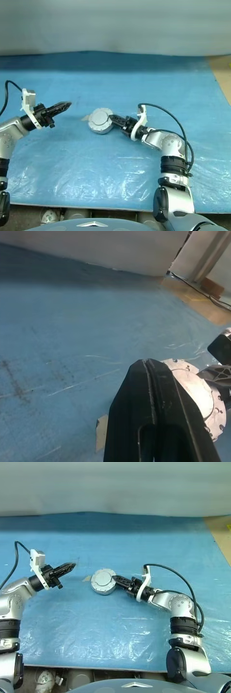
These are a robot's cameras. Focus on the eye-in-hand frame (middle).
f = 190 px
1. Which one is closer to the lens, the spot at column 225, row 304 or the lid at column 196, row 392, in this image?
the lid at column 196, row 392
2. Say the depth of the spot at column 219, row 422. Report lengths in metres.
approx. 0.176 m
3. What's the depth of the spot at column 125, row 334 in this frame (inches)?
approx. 13.4 in
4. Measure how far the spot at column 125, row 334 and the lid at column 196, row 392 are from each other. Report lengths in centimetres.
approx. 18.1 cm
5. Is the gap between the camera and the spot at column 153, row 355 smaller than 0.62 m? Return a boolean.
true
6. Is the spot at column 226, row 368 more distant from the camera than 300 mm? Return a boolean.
false
